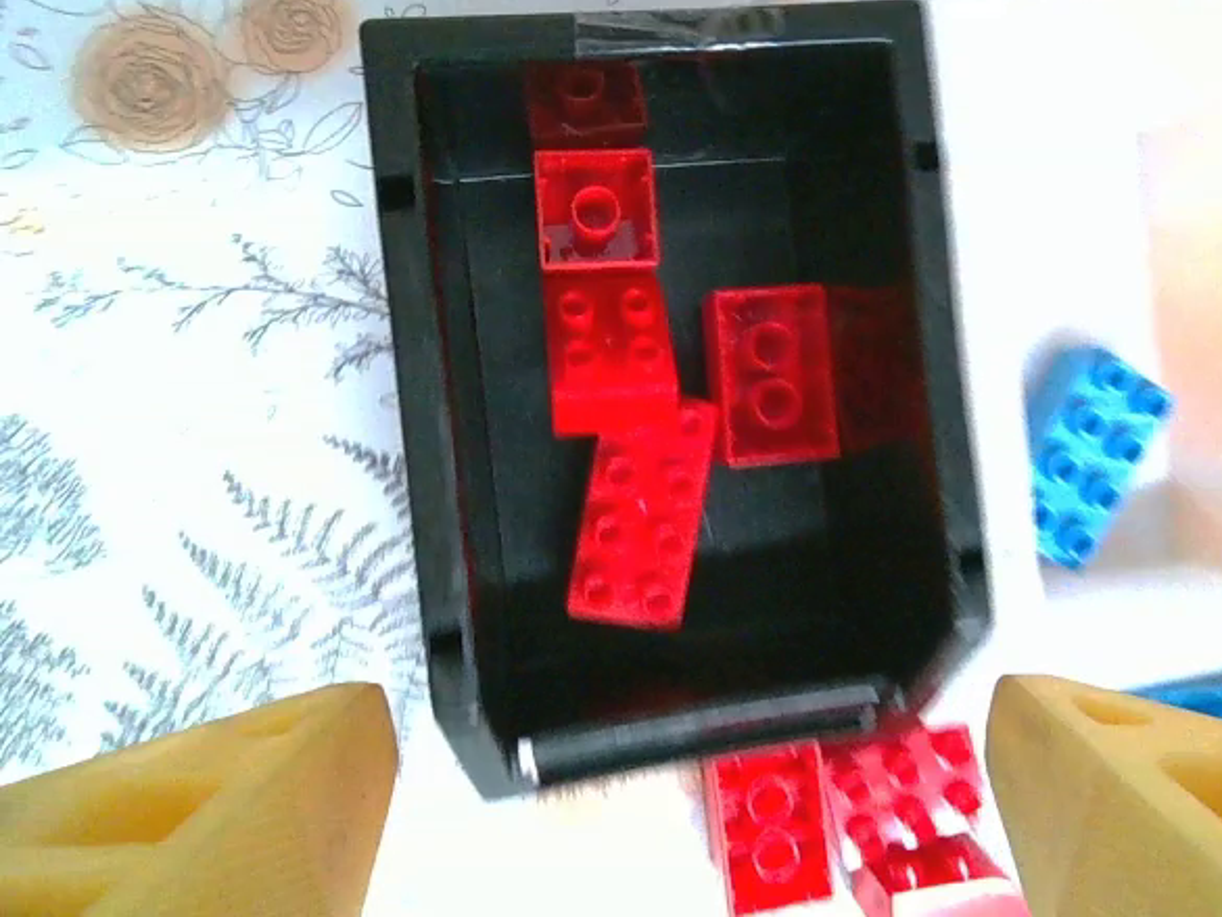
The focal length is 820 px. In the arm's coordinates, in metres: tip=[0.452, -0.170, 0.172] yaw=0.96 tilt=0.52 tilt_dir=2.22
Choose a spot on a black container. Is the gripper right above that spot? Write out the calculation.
Black container: pixel (418, 437)
Going straight down, the gripper lands at: (604, 565)
Gap right in the image ≈ -0.041 m
Gap up in the image ≈ 0.034 m
Image right, in the arm's axes = (cos(yaw), sin(yaw)) = (cos(0.96), sin(0.96)) = (0.574, 0.819)
Image up, in the arm's axes = (-sin(yaw), cos(yaw)) = (-0.819, 0.574)
Move = gap right × image right + gap up × image up = -0.041 × (0.574, 0.819) + 0.034 × (-0.819, 0.574) = (-0.051, -0.014) m
New position = tip + move = (0.452, -0.170) + (-0.051, -0.014) = (0.401, -0.184) m
Distance to move = √((-0.051)² + (-0.014)²) = 0.053 m
Lined up (within 0.02 m)? 0.053 ≥ 0.02, so no
